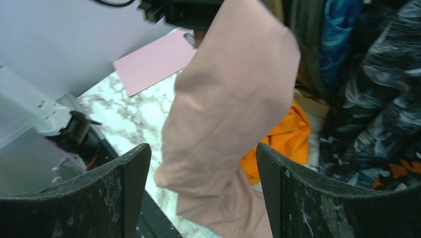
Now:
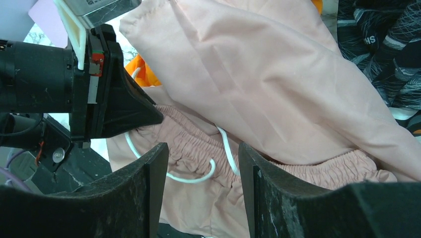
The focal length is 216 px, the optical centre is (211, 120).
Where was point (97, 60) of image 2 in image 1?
moved
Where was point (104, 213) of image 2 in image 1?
on the gripper
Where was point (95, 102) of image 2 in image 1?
hidden
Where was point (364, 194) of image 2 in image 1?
on the gripper
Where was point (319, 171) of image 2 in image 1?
hidden
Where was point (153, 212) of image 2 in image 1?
on the gripper
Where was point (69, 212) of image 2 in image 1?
on the gripper
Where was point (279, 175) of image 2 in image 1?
on the gripper
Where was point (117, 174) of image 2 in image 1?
on the gripper
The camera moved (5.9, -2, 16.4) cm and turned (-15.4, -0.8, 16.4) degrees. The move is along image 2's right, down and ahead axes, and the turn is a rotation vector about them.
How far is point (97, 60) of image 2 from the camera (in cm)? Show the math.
Match in image 1: it moved, so can't triangulate
Estimated depth ~ 15.5 cm
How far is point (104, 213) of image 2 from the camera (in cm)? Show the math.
Match in image 1: it moves with the camera, so can't triangulate
Estimated depth ~ 6.0 cm
